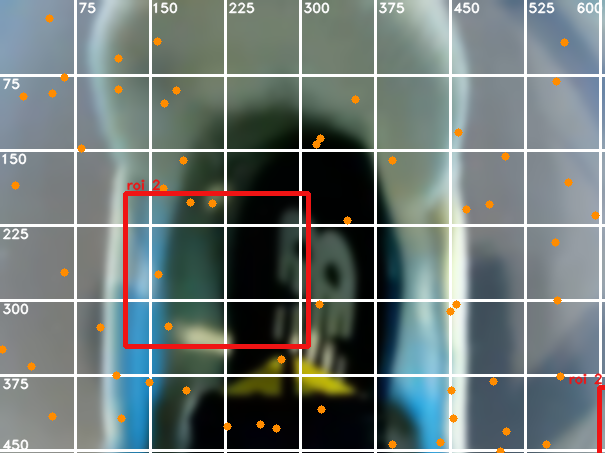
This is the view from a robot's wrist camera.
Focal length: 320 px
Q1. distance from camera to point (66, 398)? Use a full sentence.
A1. The range from the camera to point (66, 398) is 0.122m.

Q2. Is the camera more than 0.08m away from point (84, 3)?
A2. Yes

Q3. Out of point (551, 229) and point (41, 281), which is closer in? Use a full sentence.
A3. Weighing point (551, 229) against point (41, 281) for camera distance, the nearer is point (41, 281).

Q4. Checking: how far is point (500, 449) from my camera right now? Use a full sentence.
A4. In camera coordinates, point (500, 449) has a depth of 0.138m.

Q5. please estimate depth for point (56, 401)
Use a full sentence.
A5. Looking through the camera, point (56, 401) is about 0.121m away.

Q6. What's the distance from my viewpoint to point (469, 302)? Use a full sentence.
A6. The depth of point (469, 302) is 0.144m.

